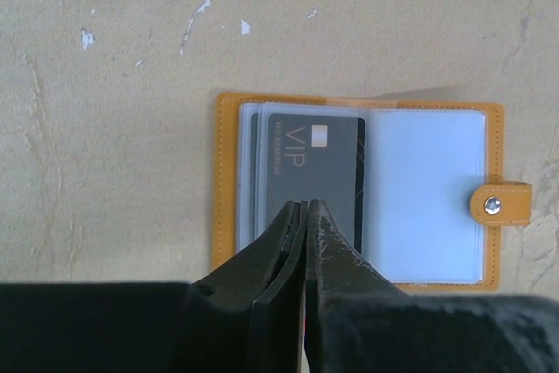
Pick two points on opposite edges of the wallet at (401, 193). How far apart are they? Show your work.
Actual size ≈ 16.3 cm
Endpoints: (214, 185), (530, 200)
Size in pixels = √((530 - 214)² + (200 - 185)²) = 316 px
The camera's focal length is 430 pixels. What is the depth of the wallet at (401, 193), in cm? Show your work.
Depth = focal length × actual size / size in pixels = 430 × 16.3 / 316 = 22.2 cm
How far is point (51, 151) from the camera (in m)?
0.183
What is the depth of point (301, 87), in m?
0.225
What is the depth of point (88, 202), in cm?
18.8
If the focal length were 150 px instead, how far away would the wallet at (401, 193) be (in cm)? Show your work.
Depth = focal length × actual size / size in pixels = 150 × 16.3 / 316 = 7.7 cm
